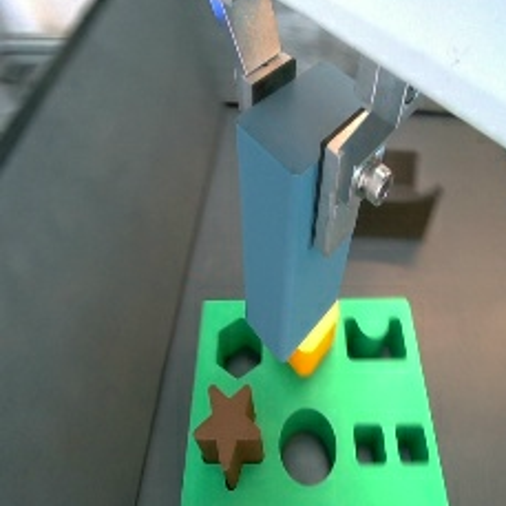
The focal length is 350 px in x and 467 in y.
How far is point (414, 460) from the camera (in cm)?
34.1
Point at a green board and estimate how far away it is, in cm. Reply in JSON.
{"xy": [383, 489], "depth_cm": 29.9}
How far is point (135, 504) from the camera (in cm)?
34.2
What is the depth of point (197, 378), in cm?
34.9
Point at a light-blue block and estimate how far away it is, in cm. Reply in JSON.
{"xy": [290, 283], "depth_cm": 15.4}
